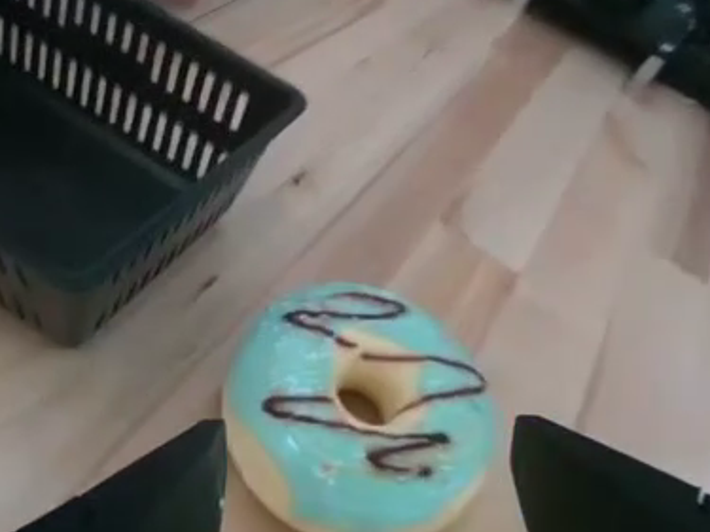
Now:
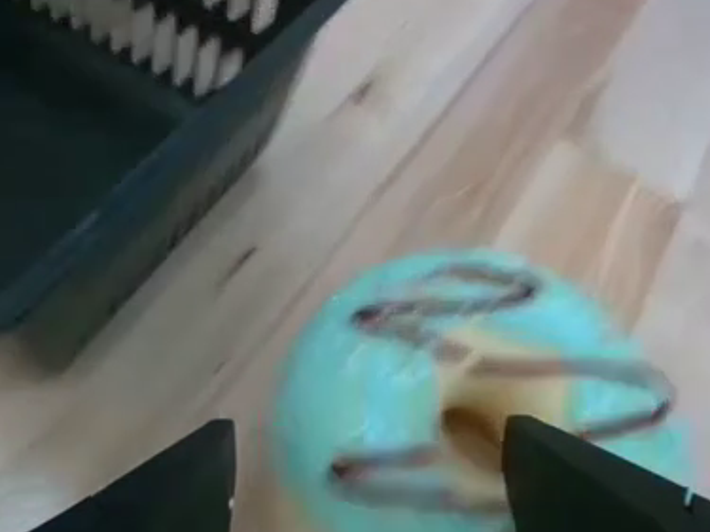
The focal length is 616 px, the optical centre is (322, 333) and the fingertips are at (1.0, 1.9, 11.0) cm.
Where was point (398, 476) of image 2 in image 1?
[305, 410]
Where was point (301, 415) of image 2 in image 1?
[248, 373]
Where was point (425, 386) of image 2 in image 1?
[328, 360]
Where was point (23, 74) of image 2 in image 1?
[53, 141]
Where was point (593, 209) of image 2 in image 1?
[456, 271]
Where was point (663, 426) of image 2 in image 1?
[482, 396]
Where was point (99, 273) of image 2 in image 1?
[123, 277]
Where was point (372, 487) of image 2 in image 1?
[289, 415]
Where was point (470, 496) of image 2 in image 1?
[351, 425]
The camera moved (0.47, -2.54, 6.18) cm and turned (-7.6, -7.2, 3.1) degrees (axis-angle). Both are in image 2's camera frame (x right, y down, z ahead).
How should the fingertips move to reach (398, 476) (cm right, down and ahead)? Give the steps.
In image 1: (305, 410)
Lens distortion: small
Without the rotation = (305, 410) rotated by (7.6, 7.2, -3.1) degrees = (384, 327)
Shift in y = 327 − 476 = -149 px
Pixels from centre = 327 − 333 = -6 px
Depth = (focal length × move down − pixels from centre × move ahead) / shift = (616 × (-2.54) − (-6) × 6.18) / (-149) = (-1564.64 − (-37.08)) / (-149) = -1527.56 / (-149) = 10.3 cm
Right of the camera = (x − centre x) × depth / focal length = (398 − 322) × 10.3 / 616 = 1.3 cm
Down from the camera = (y − centre y) × depth / focal length = (476 − 333) × 10.3 / 616 = 2.4 cm
From the fingertips = (right, down, depth) − fingertips = (1.3, 2.4, 10.3) − (1.0, 1.9, 11.0) = (0.3, 0.5, -0.7) cm
Would the fingertips close on that exact spot? yes
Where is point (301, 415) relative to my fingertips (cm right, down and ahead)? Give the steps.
In image 1: (248, 373)
Lens distortion: small
Without the rotation = (248, 373) rotated by (7.6, 7.2, -3.1) degrees = (326, 293)
Shift in y = 293 − 415 = -122 px
Pixels from centre = 293 − 333 = -40 px
Depth = (focal length × move down − pixels from centre × move ahead) / shift = (616 × (-2.54) − (-40) × 6.18) / (-122) = (-1564.64 − (-247.2)) / (-122) = -1317.44 / (-122) = 10.8 cm
Right of the camera = (x − centre x) × depth / focal length = (301 − 322) × 10.8 / 616 = -0.4 cm
Down from the camera = (y − centre y) × depth / focal length = (415 − 333) × 10.8 / 616 = 1.4 cm
From the fingertips = (right, down, depth) − fingertips = (-0.4, 1.4, 10.8) − (1.0, 1.9, 11.0) = (-1.4, -0.5, -0.2) cm
Would the fingertips close on that exact spot? yes
